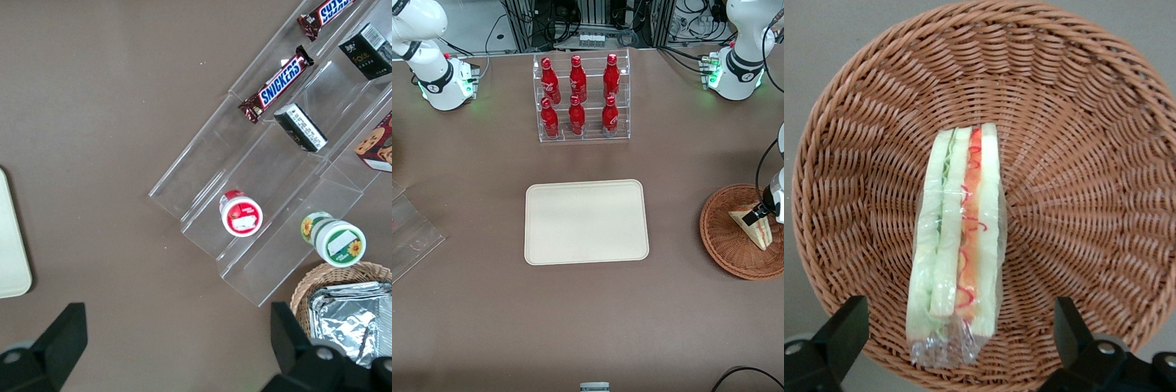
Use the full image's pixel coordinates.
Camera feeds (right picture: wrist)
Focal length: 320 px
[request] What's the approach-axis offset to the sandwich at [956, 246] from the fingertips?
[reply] Counting only the direction the gripper points, the sandwich at [956, 246] is ahead of the jaw tips by 2.1 cm.
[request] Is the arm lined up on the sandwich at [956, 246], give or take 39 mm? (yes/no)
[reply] yes
